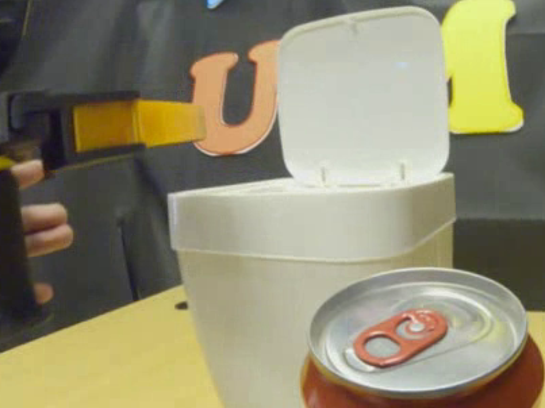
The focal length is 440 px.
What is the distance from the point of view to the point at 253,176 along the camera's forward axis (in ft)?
3.316

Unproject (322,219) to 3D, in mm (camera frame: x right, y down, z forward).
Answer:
(30, 11, 258)

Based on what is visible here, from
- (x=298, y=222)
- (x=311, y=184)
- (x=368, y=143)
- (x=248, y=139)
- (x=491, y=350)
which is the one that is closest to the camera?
(x=491, y=350)

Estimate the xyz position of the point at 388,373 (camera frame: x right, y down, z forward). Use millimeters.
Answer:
(23, 42, 84)

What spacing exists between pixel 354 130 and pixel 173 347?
0.486 m

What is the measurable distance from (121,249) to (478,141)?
106.4cm

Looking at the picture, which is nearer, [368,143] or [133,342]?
[368,143]

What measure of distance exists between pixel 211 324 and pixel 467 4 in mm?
766

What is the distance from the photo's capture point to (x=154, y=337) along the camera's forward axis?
0.718 m

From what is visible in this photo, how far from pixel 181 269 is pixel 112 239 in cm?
103.2

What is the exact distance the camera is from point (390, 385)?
3.18 inches

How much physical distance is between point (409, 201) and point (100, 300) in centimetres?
121.5

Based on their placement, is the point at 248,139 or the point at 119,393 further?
the point at 248,139

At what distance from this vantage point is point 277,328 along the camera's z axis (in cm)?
29.0

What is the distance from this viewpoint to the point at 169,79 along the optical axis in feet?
3.972

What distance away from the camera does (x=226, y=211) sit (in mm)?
298

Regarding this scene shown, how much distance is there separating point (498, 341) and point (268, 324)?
22.5 cm

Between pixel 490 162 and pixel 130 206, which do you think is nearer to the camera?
pixel 490 162

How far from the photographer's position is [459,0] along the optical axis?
70.3 cm

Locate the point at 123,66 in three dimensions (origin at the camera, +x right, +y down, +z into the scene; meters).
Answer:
(-0.518, -0.485, 1.276)

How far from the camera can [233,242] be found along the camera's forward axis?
0.976 feet

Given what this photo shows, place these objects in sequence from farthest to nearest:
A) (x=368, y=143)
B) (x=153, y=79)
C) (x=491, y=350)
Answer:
(x=153, y=79)
(x=368, y=143)
(x=491, y=350)

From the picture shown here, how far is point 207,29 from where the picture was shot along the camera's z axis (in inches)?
44.23
